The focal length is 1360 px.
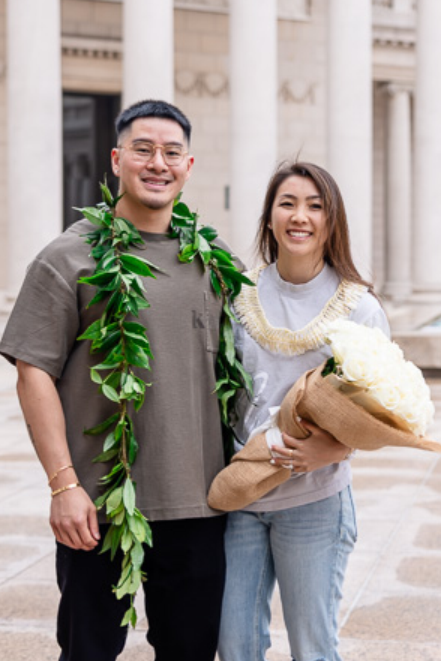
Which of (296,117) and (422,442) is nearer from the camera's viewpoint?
(422,442)

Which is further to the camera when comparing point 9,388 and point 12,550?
point 9,388

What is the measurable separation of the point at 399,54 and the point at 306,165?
4175cm

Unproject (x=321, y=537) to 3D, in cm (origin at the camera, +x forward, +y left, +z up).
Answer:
(448, -33, -68)

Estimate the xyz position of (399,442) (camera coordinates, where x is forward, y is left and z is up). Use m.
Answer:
(4.18, -0.55, -0.35)

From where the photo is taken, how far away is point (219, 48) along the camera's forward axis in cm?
4004

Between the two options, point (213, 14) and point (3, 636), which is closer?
point (3, 636)

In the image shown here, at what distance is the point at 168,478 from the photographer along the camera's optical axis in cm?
431

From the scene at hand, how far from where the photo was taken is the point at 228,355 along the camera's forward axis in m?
4.46

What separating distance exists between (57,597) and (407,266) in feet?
134

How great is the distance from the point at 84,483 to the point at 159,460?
10.1 inches

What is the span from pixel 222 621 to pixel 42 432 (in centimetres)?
91

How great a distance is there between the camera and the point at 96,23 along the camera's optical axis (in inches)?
1490

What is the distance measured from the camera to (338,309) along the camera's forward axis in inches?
177

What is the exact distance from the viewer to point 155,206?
4.42m

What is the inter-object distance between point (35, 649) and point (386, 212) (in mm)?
42223

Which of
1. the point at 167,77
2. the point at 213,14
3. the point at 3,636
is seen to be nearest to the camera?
the point at 3,636

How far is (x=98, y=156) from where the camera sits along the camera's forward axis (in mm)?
39699

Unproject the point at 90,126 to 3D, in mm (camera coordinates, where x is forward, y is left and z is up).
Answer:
(39409, 3768, 5924)

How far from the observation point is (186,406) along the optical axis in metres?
4.38

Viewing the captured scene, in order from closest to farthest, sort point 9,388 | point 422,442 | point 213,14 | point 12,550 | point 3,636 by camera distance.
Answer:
point 422,442, point 3,636, point 12,550, point 9,388, point 213,14

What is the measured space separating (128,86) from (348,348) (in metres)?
29.1

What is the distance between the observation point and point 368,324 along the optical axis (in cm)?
446
